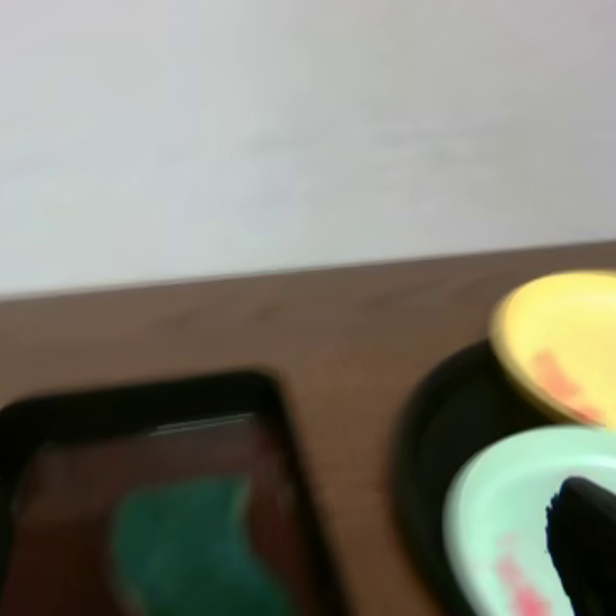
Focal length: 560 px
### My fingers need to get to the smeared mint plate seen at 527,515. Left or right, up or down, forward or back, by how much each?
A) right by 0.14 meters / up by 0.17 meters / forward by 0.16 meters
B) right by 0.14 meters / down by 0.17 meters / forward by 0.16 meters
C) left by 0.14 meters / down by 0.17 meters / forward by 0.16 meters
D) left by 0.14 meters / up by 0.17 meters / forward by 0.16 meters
B) right by 0.14 meters / down by 0.17 meters / forward by 0.16 meters

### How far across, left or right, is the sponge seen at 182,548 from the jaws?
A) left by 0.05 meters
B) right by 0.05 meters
A) left by 0.05 meters

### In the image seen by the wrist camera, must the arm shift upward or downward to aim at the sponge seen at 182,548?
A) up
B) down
B) down

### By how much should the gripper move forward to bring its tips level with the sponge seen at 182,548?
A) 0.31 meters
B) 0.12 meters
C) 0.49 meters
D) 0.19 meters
B) 0.12 meters

